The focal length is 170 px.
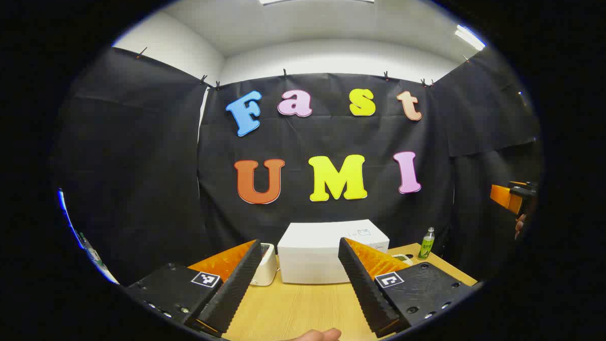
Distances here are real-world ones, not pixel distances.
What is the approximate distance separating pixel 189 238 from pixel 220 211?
0.30 metres

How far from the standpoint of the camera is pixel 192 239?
0.73 metres

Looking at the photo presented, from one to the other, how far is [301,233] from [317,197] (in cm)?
32.9

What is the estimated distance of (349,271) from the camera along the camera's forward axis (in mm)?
100

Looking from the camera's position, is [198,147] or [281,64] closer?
[198,147]

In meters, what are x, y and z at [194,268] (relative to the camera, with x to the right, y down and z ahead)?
(-0.074, 0.075, 0.071)

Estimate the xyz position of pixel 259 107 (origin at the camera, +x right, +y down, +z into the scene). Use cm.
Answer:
(-28.1, -46.0, 94.3)

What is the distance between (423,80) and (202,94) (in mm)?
1764

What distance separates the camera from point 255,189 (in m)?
0.91

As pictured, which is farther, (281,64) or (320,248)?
(281,64)

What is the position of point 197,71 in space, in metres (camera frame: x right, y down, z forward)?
(-0.998, -1.060, 0.994)

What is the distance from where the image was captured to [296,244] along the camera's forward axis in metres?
0.50

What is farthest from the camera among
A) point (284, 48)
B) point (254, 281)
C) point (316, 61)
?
point (284, 48)

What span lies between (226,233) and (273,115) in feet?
2.95

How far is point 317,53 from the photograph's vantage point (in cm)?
113.3

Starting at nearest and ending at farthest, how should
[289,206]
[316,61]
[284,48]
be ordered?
1. [289,206]
2. [316,61]
3. [284,48]

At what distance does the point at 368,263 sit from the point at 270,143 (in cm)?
90.9

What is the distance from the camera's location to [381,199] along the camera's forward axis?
86.1 centimetres

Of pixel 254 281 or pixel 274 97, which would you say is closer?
pixel 254 281

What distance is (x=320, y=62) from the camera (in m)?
1.10

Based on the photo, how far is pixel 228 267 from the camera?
8.5cm

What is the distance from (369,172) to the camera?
35.12 inches

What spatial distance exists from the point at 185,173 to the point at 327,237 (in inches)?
33.77
